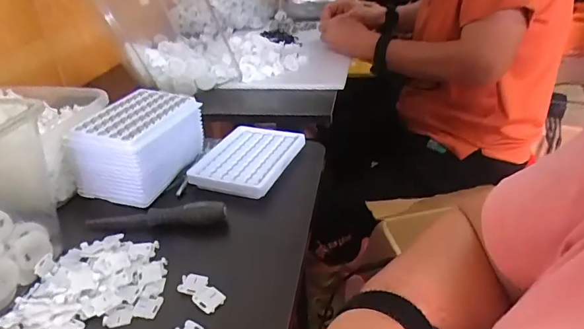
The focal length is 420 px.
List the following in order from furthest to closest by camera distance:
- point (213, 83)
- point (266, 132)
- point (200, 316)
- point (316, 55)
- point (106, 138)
point (316, 55) > point (213, 83) > point (266, 132) > point (106, 138) > point (200, 316)

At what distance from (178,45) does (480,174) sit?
0.66m

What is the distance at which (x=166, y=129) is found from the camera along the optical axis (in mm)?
465

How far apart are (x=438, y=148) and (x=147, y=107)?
0.59 m

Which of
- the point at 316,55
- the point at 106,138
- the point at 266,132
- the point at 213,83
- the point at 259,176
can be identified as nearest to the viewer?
the point at 106,138

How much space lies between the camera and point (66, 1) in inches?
29.50

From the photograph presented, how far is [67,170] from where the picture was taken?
47.1cm

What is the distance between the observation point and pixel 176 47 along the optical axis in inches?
33.43

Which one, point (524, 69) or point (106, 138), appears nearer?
point (106, 138)

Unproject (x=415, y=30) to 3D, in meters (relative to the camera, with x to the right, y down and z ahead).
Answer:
(0.297, -0.323, 1.024)

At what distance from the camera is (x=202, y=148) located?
550 millimetres

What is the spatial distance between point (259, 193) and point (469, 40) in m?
0.47

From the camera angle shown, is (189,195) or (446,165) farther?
(446,165)

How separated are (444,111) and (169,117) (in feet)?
1.78

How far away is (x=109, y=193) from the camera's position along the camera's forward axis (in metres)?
0.47

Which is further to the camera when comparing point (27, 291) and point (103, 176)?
point (103, 176)

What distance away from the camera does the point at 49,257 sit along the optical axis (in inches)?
15.00

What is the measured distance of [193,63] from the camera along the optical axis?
670mm

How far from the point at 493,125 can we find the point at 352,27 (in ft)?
1.11

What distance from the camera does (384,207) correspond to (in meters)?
0.76

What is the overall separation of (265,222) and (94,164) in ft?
0.64

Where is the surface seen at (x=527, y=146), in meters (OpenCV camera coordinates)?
(0.473, -0.035, 0.853)

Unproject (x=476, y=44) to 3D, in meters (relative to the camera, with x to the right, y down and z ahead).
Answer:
(0.308, -0.200, 0.708)
